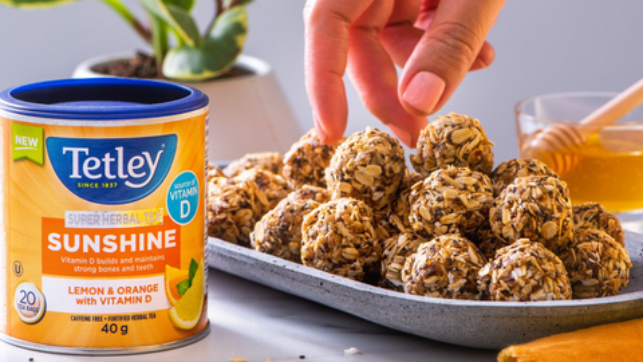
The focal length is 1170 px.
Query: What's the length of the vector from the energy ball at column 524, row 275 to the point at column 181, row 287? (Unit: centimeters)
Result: 12.3 centimetres.
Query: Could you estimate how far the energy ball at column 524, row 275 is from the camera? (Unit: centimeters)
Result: 41.9 centimetres.
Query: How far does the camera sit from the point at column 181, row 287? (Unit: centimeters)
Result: 42.5 centimetres.
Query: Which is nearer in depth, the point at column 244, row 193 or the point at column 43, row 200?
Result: The point at column 43, row 200.
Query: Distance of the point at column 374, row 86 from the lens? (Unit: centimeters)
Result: 59.1 centimetres.
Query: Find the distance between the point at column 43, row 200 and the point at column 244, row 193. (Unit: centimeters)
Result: 12.8 centimetres.
